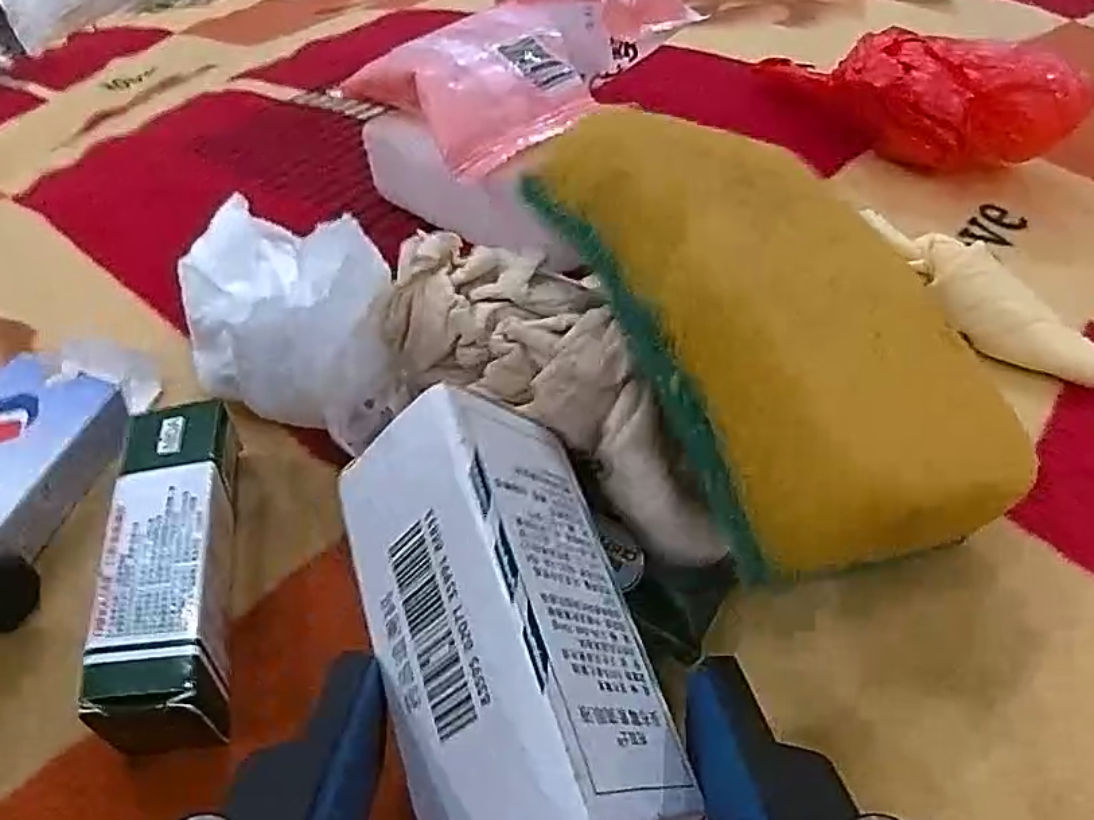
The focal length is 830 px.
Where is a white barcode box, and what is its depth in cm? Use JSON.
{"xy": [514, 629], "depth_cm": 10.2}
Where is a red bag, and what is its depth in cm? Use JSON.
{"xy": [945, 92], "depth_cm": 22.1}
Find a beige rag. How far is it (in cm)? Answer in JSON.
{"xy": [514, 307], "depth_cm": 15.1}
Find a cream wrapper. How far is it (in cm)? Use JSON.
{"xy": [1012, 307], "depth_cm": 17.7}
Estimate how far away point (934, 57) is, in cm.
22.6
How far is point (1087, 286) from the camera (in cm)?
20.0
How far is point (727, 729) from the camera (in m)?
0.098
